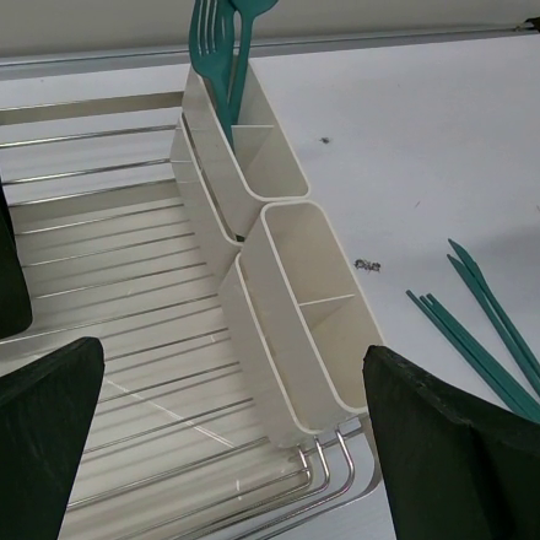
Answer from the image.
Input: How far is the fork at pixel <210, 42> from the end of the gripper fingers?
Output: 20.6 cm
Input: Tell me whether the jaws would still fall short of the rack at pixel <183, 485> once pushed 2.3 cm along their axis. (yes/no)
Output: yes
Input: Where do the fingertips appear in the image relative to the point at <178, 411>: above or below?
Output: above
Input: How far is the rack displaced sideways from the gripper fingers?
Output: left 4.4 cm
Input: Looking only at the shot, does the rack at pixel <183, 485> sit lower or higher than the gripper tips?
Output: lower
